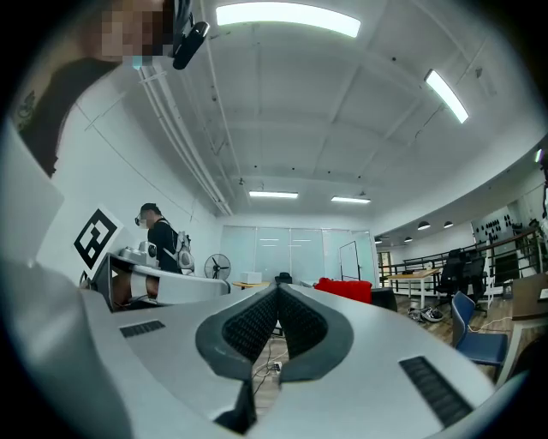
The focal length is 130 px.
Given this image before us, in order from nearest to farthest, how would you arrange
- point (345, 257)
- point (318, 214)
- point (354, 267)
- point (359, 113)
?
1. point (359, 113)
2. point (354, 267)
3. point (345, 257)
4. point (318, 214)

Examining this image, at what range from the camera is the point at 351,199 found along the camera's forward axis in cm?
324.9

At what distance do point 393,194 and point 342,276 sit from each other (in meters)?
3.266

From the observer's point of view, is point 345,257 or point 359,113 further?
point 345,257

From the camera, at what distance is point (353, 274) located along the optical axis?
301.1 cm

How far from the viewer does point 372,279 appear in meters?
3.899

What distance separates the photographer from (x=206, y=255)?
325.3 cm

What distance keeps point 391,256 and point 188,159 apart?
907.1 centimetres

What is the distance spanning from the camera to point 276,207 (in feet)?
14.657

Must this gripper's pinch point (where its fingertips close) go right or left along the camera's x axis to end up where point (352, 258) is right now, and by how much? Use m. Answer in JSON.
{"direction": "right", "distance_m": 2.009}

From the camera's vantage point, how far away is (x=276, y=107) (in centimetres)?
205.7

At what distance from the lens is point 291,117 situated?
2.228m

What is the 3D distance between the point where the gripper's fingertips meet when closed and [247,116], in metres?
3.075

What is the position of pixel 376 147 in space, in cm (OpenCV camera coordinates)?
(254.4, -183.7, 254.6)

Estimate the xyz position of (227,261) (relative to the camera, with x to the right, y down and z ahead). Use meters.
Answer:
(-1.459, 1.273, 3.620)

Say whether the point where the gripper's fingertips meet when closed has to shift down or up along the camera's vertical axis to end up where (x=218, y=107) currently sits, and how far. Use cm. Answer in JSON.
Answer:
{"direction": "up", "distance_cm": 224.5}

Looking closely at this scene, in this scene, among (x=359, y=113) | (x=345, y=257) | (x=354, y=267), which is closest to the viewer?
(x=359, y=113)

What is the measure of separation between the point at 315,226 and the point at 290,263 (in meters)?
1.501

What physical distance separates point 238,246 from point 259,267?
95.1 cm

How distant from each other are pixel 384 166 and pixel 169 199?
5468 millimetres

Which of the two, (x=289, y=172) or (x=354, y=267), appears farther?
(x=289, y=172)

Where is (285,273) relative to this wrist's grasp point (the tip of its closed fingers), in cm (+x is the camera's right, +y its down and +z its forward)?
(29.2, 158.8, 365.9)

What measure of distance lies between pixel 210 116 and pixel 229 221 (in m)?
3.060

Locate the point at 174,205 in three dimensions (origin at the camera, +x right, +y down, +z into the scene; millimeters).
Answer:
(-2011, -275, 2157)

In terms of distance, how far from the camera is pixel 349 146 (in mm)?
2713

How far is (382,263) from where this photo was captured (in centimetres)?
568.1

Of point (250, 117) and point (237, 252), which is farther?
point (237, 252)
